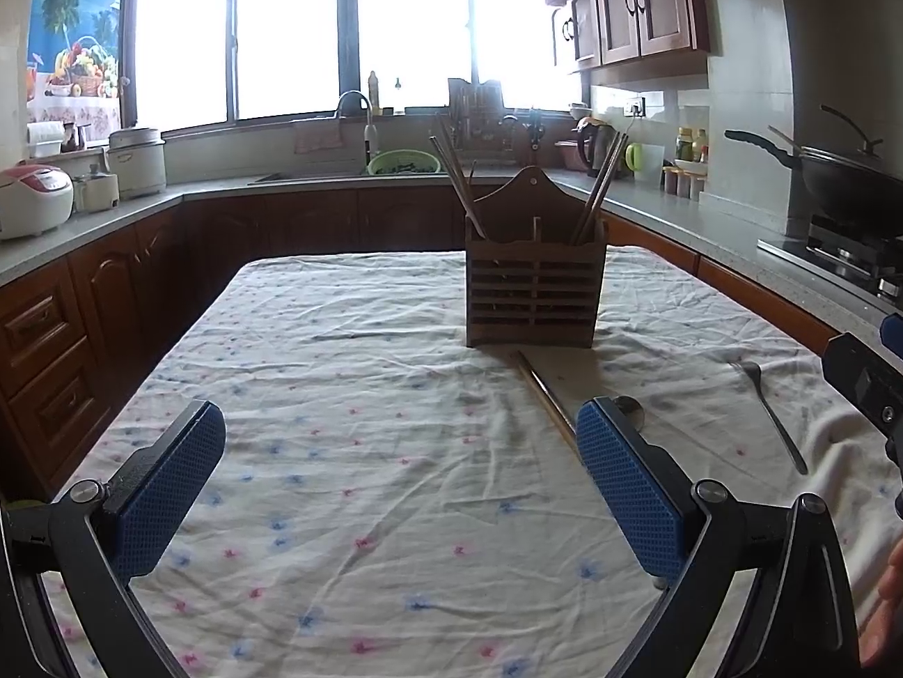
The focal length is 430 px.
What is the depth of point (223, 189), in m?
1.555
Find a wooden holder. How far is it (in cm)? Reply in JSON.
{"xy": [535, 287], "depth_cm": 42.3}
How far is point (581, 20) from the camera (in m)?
1.524
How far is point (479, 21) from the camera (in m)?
2.025
